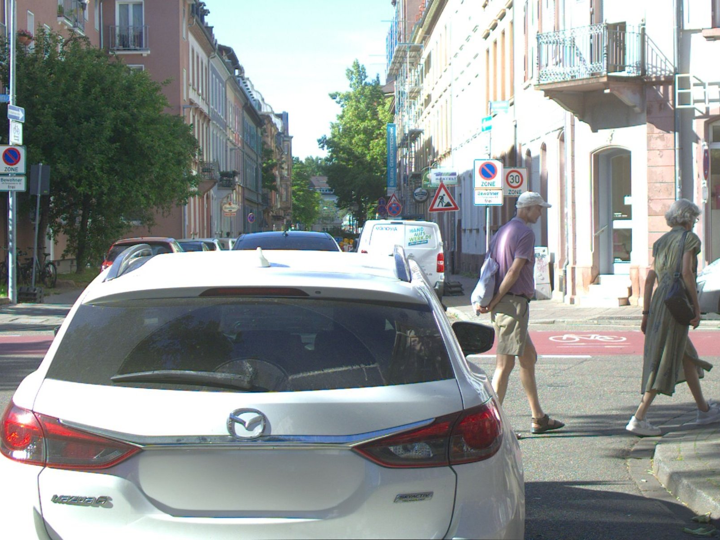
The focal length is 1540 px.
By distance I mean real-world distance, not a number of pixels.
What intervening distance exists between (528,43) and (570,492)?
30.7 metres

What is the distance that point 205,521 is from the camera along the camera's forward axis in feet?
14.9

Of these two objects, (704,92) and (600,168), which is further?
(600,168)

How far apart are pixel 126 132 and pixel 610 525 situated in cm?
3483

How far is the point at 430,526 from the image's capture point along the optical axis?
461 centimetres

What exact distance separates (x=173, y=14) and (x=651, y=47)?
4235cm

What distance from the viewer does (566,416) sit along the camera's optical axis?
12688 millimetres

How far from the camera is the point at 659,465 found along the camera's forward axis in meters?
10.3

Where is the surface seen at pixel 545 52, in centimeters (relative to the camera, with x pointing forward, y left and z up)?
(3646, -439, 512)

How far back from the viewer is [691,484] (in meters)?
8.92

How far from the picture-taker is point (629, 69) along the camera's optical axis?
3322cm

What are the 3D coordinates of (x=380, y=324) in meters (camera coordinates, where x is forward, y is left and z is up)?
(4.90, -0.06, -0.17)

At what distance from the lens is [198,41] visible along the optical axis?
229 ft

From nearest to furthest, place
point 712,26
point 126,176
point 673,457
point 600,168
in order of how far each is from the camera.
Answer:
point 673,457 < point 712,26 < point 600,168 < point 126,176

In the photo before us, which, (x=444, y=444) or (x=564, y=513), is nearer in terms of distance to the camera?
(x=444, y=444)

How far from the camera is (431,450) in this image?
4.52m

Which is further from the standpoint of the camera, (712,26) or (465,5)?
(465,5)

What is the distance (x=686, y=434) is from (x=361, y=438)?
23.9 ft

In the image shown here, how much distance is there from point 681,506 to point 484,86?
4561cm

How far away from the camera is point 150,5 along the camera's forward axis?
68.5 meters

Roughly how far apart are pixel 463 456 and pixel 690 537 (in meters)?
3.56

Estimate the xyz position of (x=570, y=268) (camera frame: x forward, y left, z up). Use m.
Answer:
(32.96, -4.50, 0.04)

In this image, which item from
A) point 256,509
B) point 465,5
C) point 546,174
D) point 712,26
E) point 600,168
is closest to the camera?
point 256,509
